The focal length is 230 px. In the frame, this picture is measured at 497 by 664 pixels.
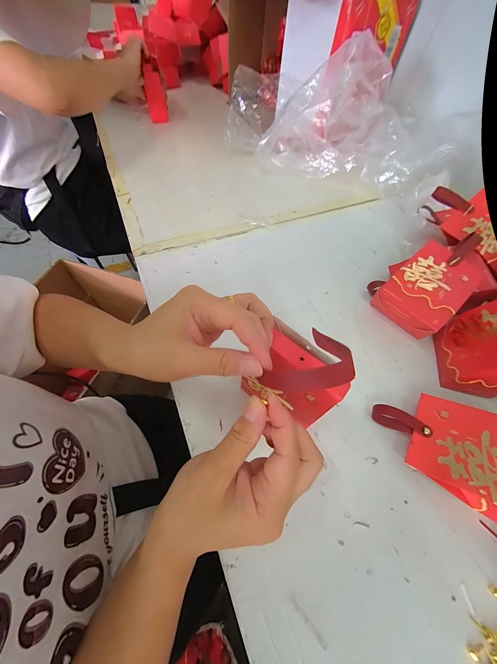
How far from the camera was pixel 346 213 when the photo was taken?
49.4cm

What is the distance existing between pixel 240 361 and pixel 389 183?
49.0 centimetres

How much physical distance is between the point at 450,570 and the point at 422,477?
2.94 inches

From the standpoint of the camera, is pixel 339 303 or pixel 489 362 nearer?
pixel 489 362

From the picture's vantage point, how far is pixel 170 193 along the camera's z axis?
0.497 meters

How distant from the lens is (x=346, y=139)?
1.632 ft

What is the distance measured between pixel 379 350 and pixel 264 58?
90.8 cm

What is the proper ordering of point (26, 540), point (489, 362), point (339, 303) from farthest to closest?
point (339, 303)
point (489, 362)
point (26, 540)

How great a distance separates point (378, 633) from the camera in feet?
0.638

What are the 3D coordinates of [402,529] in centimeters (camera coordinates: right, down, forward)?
(15.4, 19.6, 23.3)

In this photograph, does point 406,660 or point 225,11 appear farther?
point 225,11

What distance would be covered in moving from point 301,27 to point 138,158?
1.396ft

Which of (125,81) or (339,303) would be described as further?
(125,81)

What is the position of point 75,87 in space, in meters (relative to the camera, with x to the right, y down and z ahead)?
(-0.403, -0.568, 0.544)

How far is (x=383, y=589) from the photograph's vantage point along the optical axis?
0.688 ft

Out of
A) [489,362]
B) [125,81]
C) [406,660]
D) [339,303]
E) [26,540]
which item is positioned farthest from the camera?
[125,81]

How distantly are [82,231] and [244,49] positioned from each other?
0.707 meters

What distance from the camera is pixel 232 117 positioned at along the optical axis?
0.544 meters

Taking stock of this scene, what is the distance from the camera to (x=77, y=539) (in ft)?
0.677

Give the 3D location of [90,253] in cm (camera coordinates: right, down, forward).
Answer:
(-51.5, -25.7, 76.2)

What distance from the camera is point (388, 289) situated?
0.316m

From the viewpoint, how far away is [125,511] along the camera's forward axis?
27.8 centimetres

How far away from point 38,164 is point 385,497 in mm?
1002
